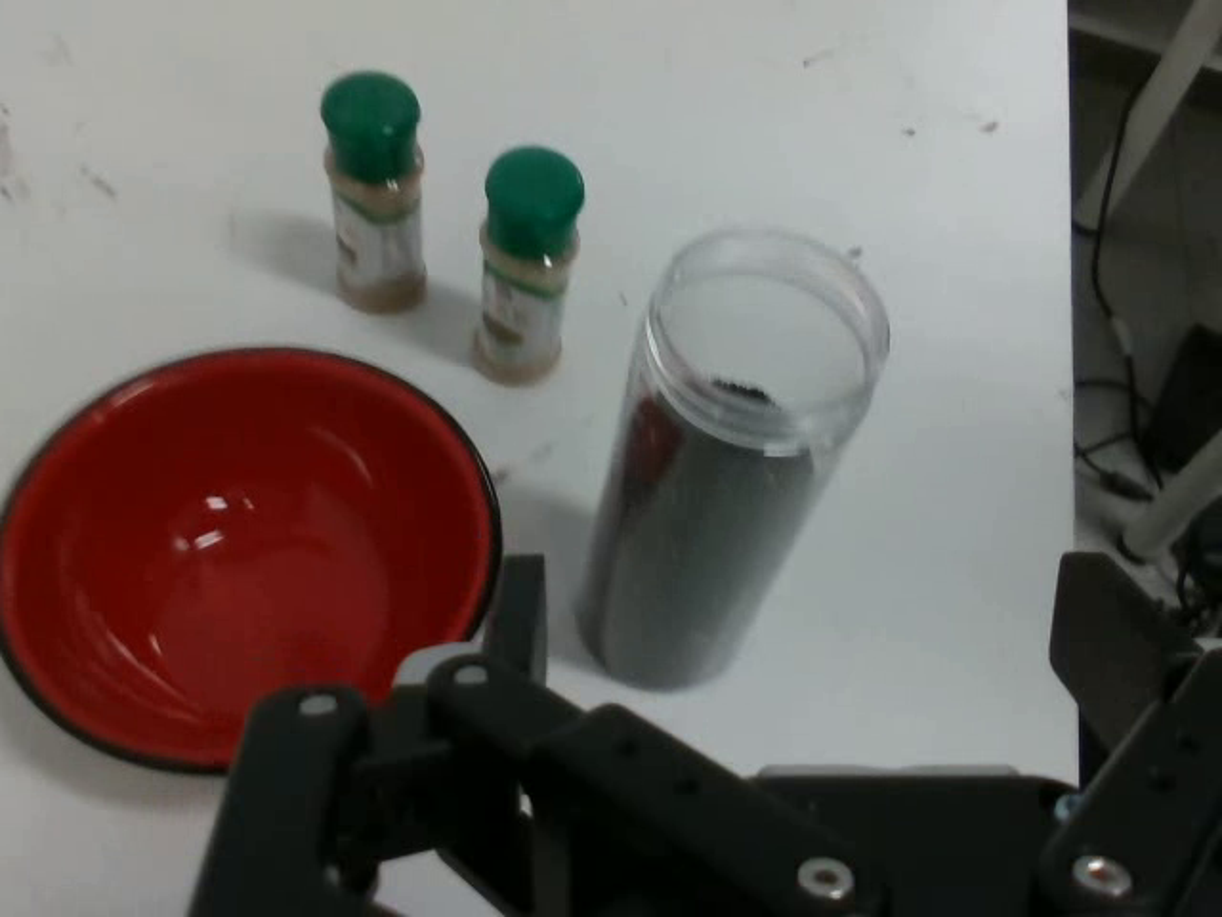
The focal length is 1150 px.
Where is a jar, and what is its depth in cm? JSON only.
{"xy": [734, 461], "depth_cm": 29.7}
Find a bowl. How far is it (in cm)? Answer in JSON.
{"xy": [239, 543], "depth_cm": 42.9}
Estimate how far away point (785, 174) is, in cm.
58.5
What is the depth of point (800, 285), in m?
0.306
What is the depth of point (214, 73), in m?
0.573
